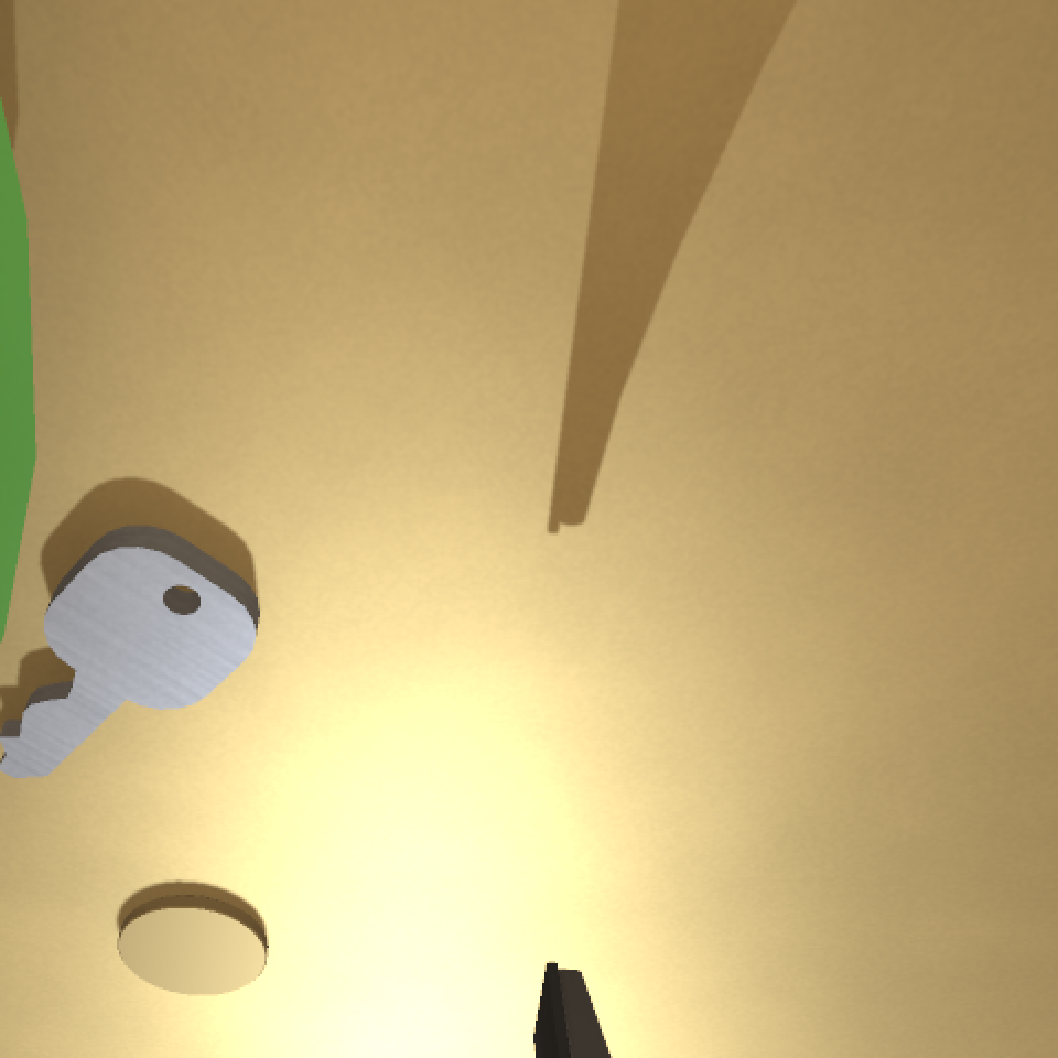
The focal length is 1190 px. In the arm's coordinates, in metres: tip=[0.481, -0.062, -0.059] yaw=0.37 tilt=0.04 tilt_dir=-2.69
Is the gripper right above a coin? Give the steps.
Coin: pixel (192, 944)
Spot straight below the gripper: (289, 775)
Offset right in the picture ≈ -0.014 m
Offset up in the picture ≈ -0.032 m
Picture right, in the arm's axes = (cos(yaw), sin(yaw)) = (cos(0.37), sin(0.37)) = (0.932, 0.362)
Picture up, in the arm's axes = (-sin(yaw), cos(yaw)) = (-0.362, 0.932)
Move = offset right · picture right + offset up · picture up = -0.014 · (0.932, 0.362) + (-0.032) · (-0.362, 0.932) = (-0.001, -0.035) m
Goal = tip + move = (0.481, -0.062) + (-0.001, -0.035) = (0.480, -0.097) m
Length of the move = √((-0.001)² + (-0.035)²) = 0.035 m
Lined up (within 0.02 m)? 0.035 ≥ 0.02, so no
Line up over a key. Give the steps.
Key: pixel (131, 640)
Spot straight below the gripper: (289, 775)
Offset right in the picture ≈ -0.016 m
Offset up in the picture ≈ 0.025 m
Picture right, in the arm's axes = (cos(yaw), sin(yaw)) = (cos(0.37), sin(0.37)) = (0.932, 0.362)
Picture up, in the arm's axes = (-sin(yaw), cos(yaw)) = (-0.362, 0.932)
Move = offset right · picture right + offset up · picture up = -0.016 · (0.932, 0.362) + 0.025 · (-0.362, 0.932) = (-0.024, 0.018) m
Goal = tip + move = (0.481, -0.062) + (-0.024, 0.018) = (0.457, -0.044) m
Length of the move = √((-0.024)² + 0.018²) = 0.030 m
Lined up before moving (within 0.02 m)? 0.030 ≥ 0.02, so no
